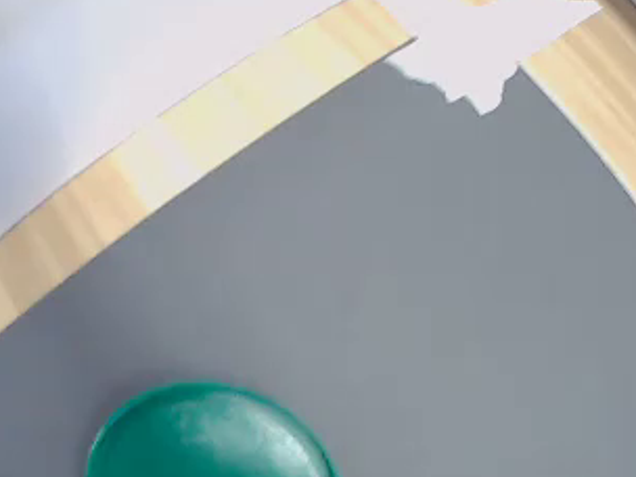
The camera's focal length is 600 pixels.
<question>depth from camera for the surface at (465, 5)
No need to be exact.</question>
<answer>23cm</answer>
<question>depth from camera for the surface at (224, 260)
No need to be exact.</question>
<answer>20cm</answer>
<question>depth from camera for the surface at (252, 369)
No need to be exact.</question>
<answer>19cm</answer>
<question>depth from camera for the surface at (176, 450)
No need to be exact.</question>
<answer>18cm</answer>
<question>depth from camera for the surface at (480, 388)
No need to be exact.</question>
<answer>19cm</answer>
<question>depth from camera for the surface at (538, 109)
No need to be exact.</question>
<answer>22cm</answer>
